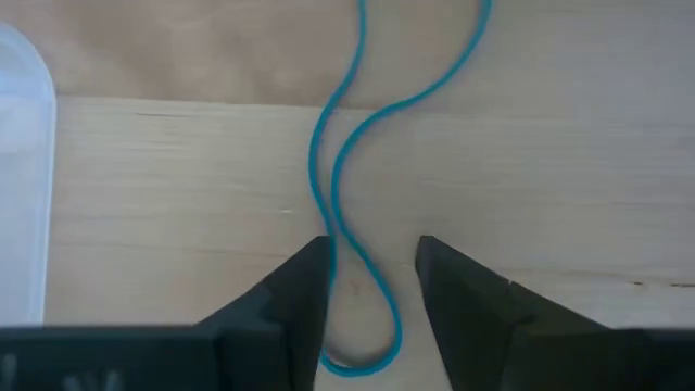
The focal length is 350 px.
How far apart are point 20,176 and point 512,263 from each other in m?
0.146

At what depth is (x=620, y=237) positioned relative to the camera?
0.332ft

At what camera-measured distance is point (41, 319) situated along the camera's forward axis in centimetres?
11.0

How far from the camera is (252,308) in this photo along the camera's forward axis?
0.061 m

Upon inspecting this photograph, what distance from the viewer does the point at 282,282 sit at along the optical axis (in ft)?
0.232

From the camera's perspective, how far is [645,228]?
0.100m

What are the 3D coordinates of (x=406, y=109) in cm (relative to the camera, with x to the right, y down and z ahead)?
(1.7, -2.4, 9.8)

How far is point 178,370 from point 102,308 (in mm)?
97

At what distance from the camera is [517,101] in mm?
97

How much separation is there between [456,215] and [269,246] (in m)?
0.055

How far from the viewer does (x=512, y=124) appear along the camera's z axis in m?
0.098

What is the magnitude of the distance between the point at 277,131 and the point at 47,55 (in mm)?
69

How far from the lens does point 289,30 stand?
0.096 m

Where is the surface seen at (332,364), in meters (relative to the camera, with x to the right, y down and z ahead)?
(-0.004, 0.053, 0.109)
